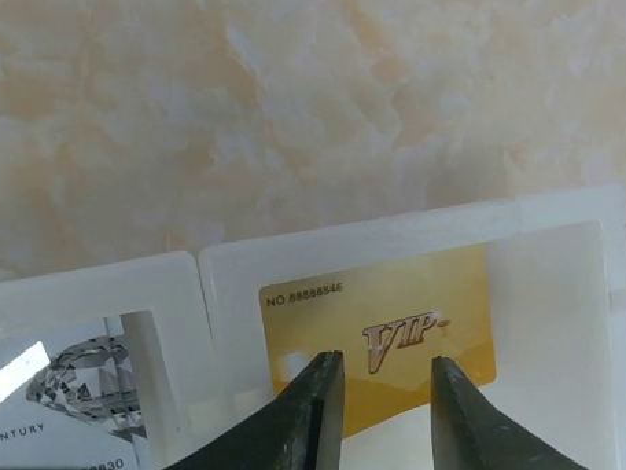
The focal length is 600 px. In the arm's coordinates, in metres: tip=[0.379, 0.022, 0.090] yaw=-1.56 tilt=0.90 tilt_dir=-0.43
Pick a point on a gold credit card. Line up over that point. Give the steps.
Gold credit card: pixel (398, 312)
Where the gripper would land: (315, 346)
Offset right in the image ≈ 0.029 m
Offset up in the image ≈ 0.010 m
Image right, in the arm's axes = (cos(yaw), sin(yaw)) = (cos(-1.56), sin(-1.56)) = (0.011, -1.000)
Image up, in the arm's axes = (-sin(yaw), cos(yaw)) = (1.000, 0.011)
Move = offset right × image right + offset up × image up = 0.029 × (0.011, -1.000) + 0.010 × (1.000, 0.011) = (0.010, -0.029) m
New position = tip + move = (0.379, 0.022) + (0.010, -0.029) = (0.389, -0.007) m
Length of the move = √(0.010² + (-0.029)²) = 0.031 m
Lined up already (within 0.02 m)? 0.031 ≥ 0.02, so no
